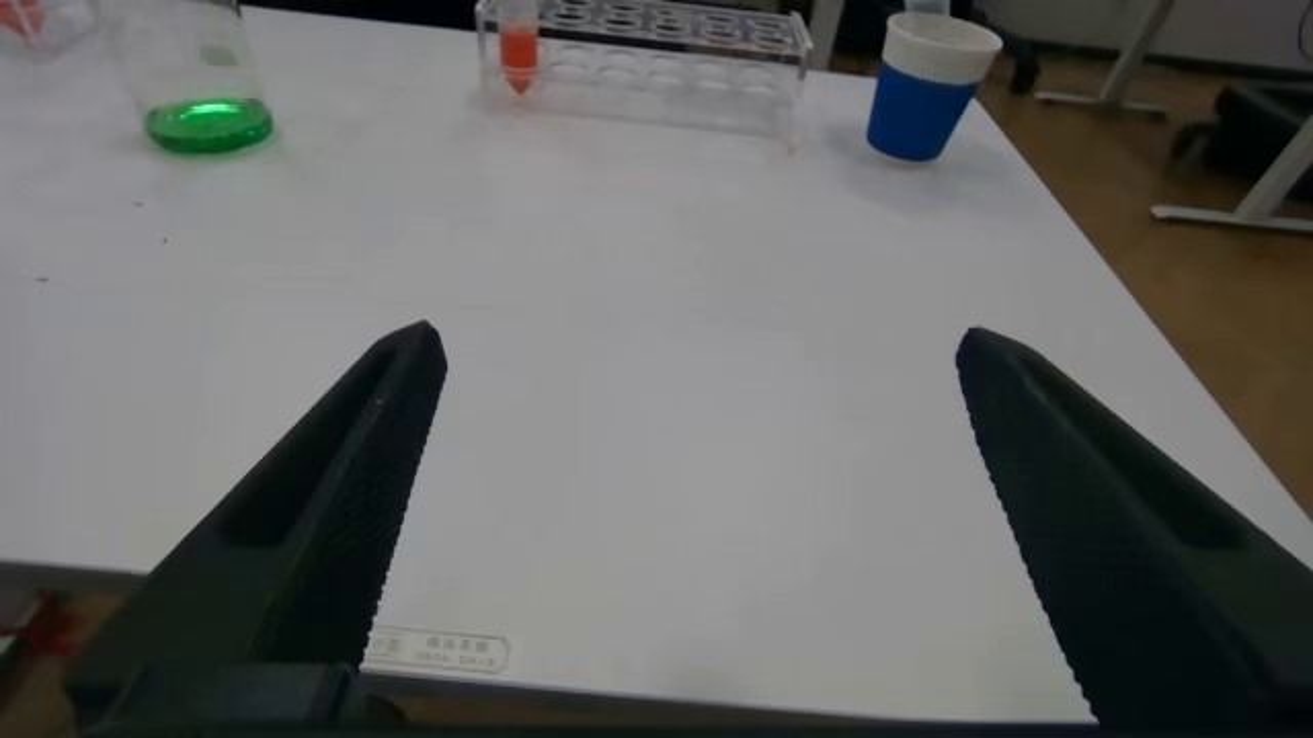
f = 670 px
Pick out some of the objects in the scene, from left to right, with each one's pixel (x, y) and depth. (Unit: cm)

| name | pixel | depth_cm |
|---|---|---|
| glass beaker with green liquid | [187, 66] | 39.0 |
| test tube with red liquid | [511, 42] | 47.7 |
| clear container with red liquid | [682, 64] | 58.8 |
| blue and white cup | [934, 66] | 44.2 |
| white table leg | [1112, 93] | 259.2 |

